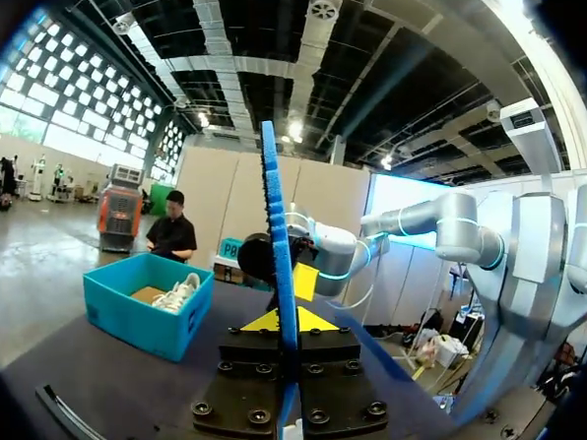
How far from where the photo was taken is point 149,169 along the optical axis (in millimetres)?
5799

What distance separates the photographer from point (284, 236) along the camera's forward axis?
8.7 centimetres

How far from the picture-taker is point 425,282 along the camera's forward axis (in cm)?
227.5

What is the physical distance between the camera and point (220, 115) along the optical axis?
252.11 inches

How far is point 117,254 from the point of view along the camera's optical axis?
8.519 feet

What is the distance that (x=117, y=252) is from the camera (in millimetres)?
2636

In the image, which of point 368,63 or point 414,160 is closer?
point 368,63

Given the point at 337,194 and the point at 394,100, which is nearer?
the point at 337,194

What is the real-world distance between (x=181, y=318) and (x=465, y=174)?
7732mm

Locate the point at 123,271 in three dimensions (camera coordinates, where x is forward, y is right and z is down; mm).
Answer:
(492, -550, 159)

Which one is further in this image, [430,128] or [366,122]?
[366,122]

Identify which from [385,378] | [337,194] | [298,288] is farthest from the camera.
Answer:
[337,194]

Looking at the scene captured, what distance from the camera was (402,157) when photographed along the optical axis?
6085mm

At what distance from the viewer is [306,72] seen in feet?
11.89

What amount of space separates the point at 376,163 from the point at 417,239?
19.219ft

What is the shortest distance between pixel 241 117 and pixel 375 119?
13.526 feet

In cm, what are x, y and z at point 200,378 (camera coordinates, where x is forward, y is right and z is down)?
(32.0, -20.3, 34.1)

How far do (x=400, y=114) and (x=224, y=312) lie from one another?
5587mm

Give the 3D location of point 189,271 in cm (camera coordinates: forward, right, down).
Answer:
(67.7, -38.0, 18.4)

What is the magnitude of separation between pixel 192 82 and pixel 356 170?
221.36 inches

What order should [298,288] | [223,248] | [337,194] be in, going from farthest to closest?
[337,194], [223,248], [298,288]

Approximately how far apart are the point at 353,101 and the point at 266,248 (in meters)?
5.51

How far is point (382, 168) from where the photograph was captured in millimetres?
6962
